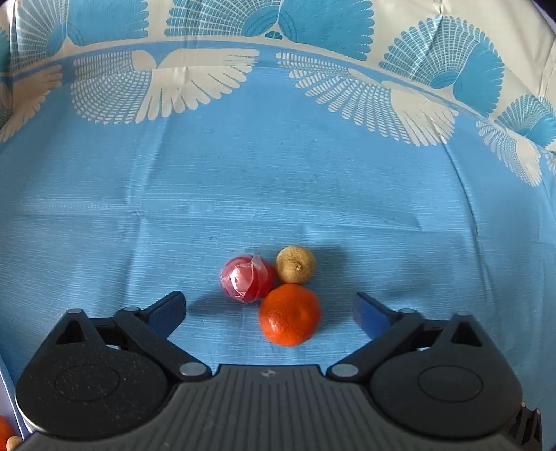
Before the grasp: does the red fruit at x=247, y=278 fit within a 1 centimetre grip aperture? no
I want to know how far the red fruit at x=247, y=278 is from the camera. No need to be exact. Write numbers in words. fifteen centimetres
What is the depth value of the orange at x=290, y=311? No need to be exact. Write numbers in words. thirteen centimetres
